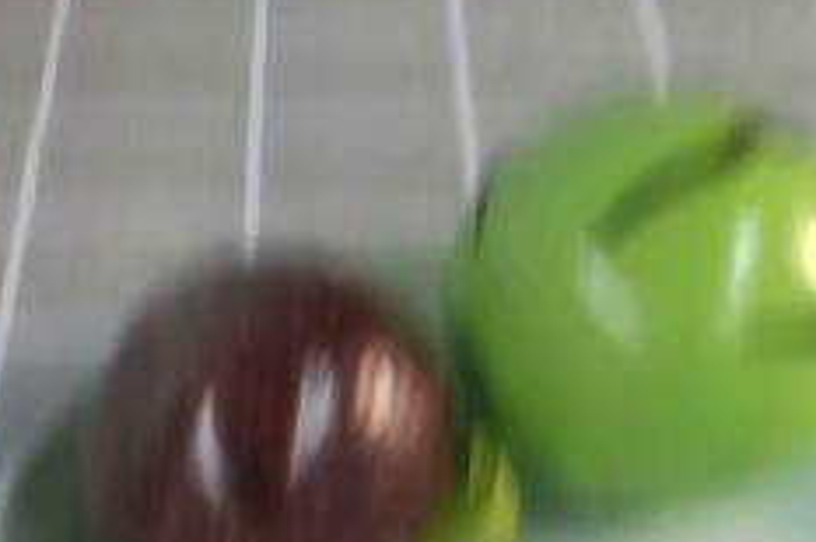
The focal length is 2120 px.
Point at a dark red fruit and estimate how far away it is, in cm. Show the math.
Location: (274, 428)
Opposite edges: (92, 431), (453, 431)
Size in pixels = 453 − 92 = 361 px
True size ≈ 5.9 cm
Distance = focal length × true size ÷ size in pixels = 2120 × 5.9 ÷ 361 = 34.6 cm
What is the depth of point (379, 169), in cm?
48.5
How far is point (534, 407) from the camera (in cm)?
36.3
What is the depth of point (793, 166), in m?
0.365
